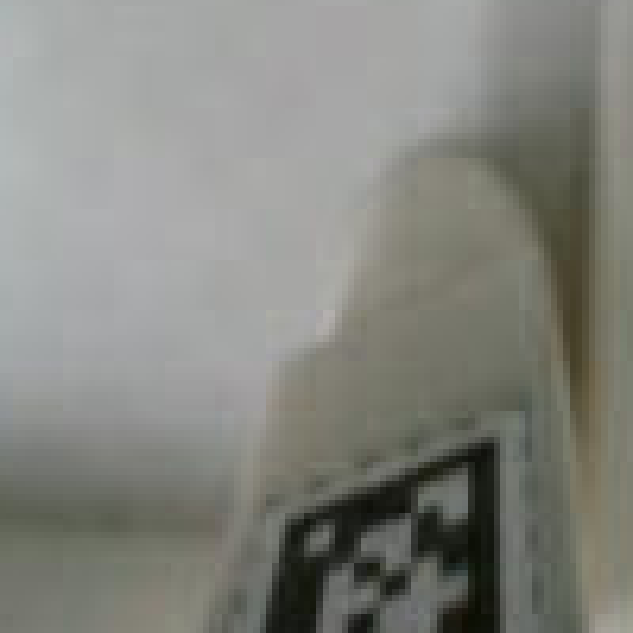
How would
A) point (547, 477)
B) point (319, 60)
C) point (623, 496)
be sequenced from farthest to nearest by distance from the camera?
point (319, 60) > point (623, 496) > point (547, 477)

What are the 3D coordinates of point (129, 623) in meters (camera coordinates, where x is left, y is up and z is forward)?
(0.025, -0.024, 0.140)

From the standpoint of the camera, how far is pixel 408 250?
0.126m

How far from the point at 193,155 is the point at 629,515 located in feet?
0.211

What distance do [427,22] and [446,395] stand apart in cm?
4.4

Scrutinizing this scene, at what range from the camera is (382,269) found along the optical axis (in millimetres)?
127

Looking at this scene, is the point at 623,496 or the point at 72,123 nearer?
the point at 623,496

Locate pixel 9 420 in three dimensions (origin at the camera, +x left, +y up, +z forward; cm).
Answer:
(4.3, -0.9, 15.2)

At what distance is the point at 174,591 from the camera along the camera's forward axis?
14.4cm

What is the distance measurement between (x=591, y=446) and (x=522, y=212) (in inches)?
0.89

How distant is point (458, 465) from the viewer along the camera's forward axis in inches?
3.49

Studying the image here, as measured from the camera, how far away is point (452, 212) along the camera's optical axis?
128 millimetres

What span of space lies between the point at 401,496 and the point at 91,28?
69mm

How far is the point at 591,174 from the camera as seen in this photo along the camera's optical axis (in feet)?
0.436

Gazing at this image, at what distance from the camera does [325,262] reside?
14.1 centimetres

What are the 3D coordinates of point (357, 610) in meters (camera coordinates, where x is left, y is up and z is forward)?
(-0.003, -0.013, 0.080)

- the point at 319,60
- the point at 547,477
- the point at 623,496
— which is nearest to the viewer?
the point at 547,477

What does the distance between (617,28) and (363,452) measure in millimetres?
44

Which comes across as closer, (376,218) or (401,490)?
(401,490)

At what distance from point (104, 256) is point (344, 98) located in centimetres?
3.6

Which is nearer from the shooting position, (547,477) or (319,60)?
(547,477)

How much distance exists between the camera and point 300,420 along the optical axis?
0.338ft

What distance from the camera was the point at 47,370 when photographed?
0.150 meters
